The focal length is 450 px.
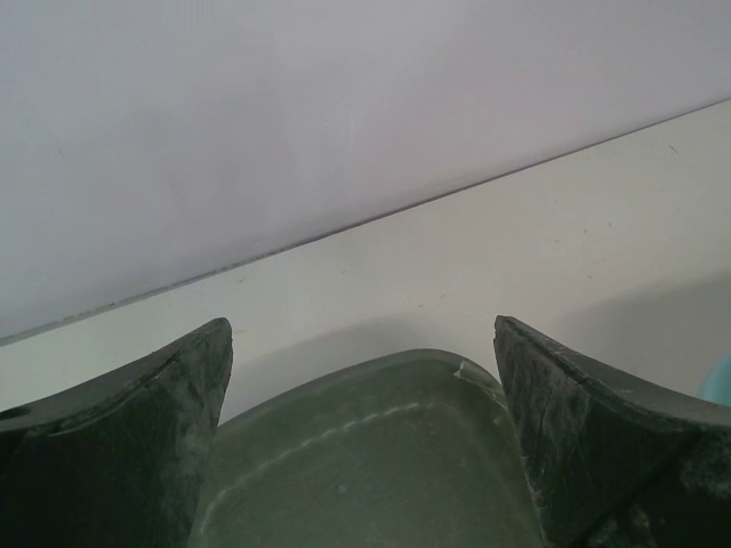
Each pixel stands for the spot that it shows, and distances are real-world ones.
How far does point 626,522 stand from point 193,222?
387mm

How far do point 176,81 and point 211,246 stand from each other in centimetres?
16.9

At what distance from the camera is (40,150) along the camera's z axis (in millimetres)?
299

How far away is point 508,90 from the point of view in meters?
0.399

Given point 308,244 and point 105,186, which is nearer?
point 105,186

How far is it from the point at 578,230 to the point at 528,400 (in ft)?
1.208

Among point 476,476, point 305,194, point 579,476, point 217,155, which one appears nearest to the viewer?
point 579,476

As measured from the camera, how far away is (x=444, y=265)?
1.412 feet

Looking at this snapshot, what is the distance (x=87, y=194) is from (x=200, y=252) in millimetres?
114

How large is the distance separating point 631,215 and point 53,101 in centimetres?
49.6

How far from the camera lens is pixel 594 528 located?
0.086 metres

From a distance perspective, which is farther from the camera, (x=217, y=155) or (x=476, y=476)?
(x=217, y=155)

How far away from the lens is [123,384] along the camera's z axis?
9.1 cm

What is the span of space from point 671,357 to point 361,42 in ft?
1.139

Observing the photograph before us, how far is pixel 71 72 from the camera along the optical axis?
26.8cm

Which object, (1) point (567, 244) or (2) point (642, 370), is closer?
(2) point (642, 370)

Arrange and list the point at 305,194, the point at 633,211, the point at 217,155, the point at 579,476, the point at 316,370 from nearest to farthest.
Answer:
the point at 579,476 → the point at 217,155 → the point at 316,370 → the point at 305,194 → the point at 633,211

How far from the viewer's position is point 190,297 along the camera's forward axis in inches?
16.95

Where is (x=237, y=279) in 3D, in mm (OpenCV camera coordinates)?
(-130, 4, 439)

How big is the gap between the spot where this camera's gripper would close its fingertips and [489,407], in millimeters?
201

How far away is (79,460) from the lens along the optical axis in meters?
0.071

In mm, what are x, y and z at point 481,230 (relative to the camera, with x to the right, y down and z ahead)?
(114, -45, 449)

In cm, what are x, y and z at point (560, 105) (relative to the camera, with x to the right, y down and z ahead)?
(18.9, -16.8, 43.7)

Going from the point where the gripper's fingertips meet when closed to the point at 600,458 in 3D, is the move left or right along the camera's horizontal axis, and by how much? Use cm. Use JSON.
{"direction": "right", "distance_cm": 4.6}

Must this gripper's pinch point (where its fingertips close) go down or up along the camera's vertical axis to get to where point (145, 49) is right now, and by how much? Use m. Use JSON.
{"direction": "up", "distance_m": 0.158}

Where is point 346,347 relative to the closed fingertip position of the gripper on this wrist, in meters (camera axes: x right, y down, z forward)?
(-0.017, 0.045, 0.241)

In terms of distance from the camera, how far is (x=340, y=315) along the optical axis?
1.340 feet
